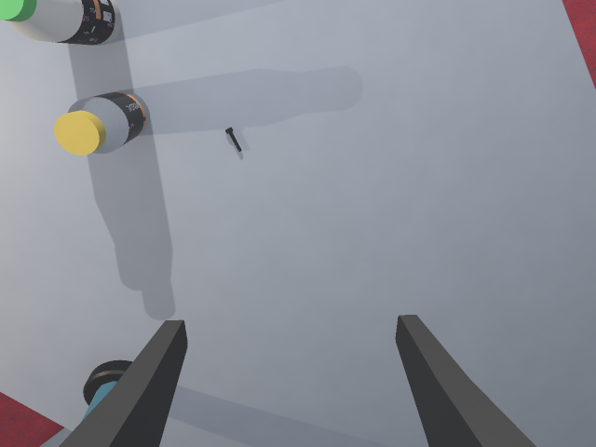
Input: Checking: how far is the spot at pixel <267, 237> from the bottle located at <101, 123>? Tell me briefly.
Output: Straight line: 0.212 m.
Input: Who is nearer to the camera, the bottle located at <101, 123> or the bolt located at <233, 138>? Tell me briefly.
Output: Going with the bottle.
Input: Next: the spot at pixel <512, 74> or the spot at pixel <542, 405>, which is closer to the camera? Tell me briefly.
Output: The closer one is the spot at pixel <512, 74>.
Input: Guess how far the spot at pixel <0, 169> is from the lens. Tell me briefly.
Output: About 0.365 m from the camera.
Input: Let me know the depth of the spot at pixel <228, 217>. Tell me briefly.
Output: Close to 0.409 m.
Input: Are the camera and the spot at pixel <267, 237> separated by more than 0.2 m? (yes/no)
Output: yes
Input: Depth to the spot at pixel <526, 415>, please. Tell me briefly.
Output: That's 0.605 m.
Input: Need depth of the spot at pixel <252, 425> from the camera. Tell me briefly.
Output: About 0.554 m.
